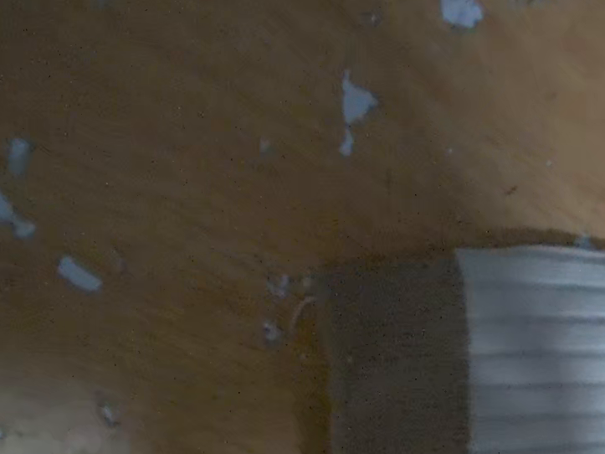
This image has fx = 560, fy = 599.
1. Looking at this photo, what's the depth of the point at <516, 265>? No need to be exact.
0.11 m
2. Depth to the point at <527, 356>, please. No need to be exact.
0.11 m
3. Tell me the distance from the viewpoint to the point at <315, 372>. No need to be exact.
0.11 m
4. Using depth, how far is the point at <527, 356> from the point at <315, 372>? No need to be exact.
0.04 m
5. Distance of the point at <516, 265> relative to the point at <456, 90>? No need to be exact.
0.03 m
